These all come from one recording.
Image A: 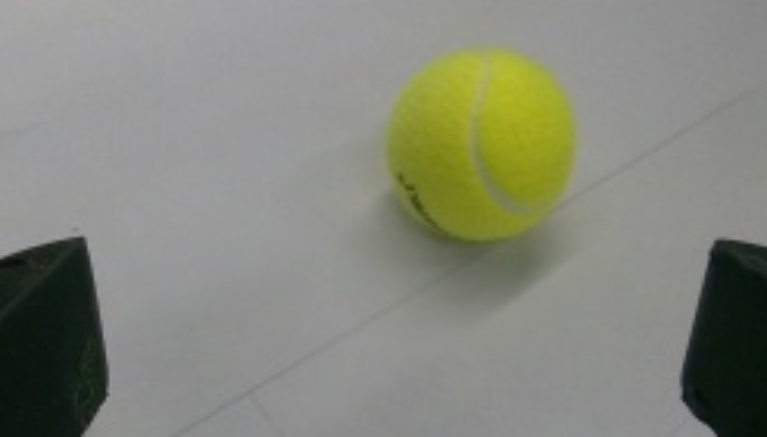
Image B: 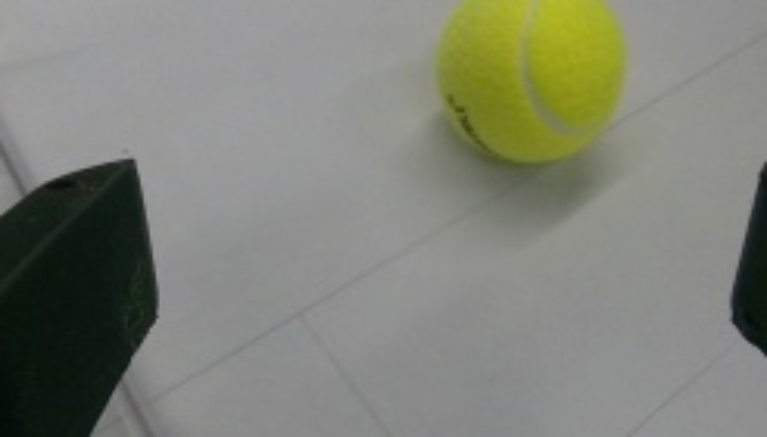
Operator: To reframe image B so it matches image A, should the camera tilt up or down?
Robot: Up
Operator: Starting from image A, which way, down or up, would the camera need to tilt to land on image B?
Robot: Down
